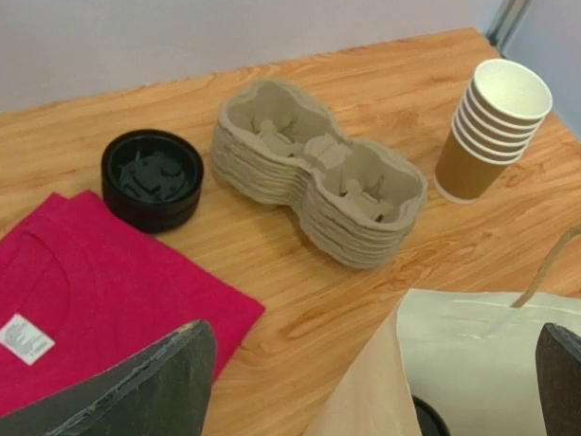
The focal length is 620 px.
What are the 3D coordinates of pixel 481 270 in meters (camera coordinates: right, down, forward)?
(0.217, 0.060, 0.676)

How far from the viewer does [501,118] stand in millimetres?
610

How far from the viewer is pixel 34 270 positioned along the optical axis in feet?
1.81

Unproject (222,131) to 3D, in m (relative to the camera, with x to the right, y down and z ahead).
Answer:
(-0.061, -0.079, 0.595)

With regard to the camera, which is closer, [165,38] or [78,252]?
[78,252]

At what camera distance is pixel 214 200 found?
66.1 centimetres

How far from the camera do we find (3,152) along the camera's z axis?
64.5 cm

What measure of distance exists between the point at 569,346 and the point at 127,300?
47.7 cm

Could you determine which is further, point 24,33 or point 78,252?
point 24,33

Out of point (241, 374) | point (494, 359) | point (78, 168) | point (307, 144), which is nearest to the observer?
point (494, 359)

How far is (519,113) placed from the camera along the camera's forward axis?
605 millimetres

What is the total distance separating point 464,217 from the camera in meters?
0.72

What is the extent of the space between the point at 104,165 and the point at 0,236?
11.2 cm

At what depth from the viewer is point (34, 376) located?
496 millimetres

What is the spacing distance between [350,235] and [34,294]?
27.2 cm

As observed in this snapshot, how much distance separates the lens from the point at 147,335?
1.754 feet

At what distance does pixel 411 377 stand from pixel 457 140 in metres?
0.35
